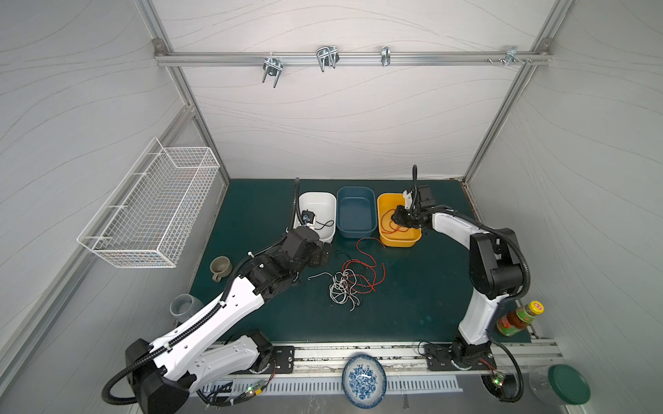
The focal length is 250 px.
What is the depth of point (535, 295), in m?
0.86
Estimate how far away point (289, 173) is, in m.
1.23
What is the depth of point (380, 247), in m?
1.01
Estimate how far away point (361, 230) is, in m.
1.00
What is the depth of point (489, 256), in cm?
52.6
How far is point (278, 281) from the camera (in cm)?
49.8
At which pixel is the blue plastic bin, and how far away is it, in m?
(357, 207), 1.128 m
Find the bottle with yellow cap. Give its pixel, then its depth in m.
(510, 324), 0.743 m
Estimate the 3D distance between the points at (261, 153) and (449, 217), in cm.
84.8
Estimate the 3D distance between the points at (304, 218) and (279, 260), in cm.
12.2
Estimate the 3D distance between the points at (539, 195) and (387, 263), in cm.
55.8
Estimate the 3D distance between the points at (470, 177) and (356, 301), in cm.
83.7
